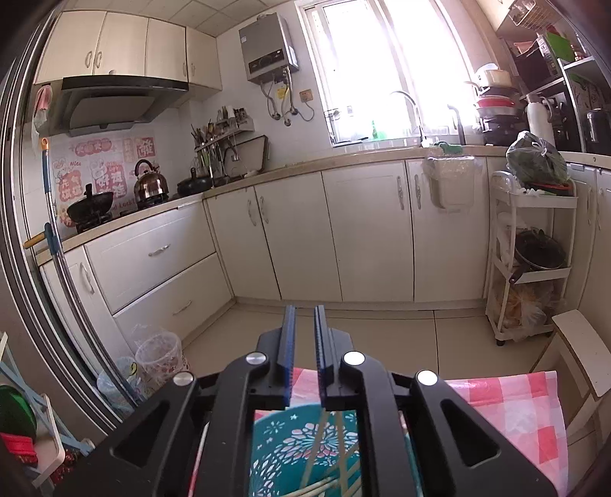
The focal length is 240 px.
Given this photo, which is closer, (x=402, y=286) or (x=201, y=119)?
(x=402, y=286)

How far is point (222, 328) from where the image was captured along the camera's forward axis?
1.300 meters

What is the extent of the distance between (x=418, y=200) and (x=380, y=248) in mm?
279

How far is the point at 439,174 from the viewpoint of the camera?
700 mm

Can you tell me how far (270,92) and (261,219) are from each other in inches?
40.25

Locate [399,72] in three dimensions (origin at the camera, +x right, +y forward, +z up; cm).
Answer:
(62.6, 111.1, 122.3)

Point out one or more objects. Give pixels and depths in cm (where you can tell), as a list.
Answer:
- holder (306, 447): 14.0 cm
- white shelf cart (545, 275)

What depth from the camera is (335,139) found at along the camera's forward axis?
1446 mm

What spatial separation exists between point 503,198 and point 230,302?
1.609m

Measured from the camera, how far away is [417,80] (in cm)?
108.6

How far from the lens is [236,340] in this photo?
3.880 feet

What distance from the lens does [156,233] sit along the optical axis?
1002 millimetres

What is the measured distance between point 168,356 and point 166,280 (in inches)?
18.39

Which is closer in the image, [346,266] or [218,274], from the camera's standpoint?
[346,266]

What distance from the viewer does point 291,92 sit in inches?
53.47

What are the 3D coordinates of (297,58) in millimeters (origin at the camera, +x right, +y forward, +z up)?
(-61, 1240, 1420)

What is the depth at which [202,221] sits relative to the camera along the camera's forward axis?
1.300m

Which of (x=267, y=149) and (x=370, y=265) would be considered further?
(x=267, y=149)
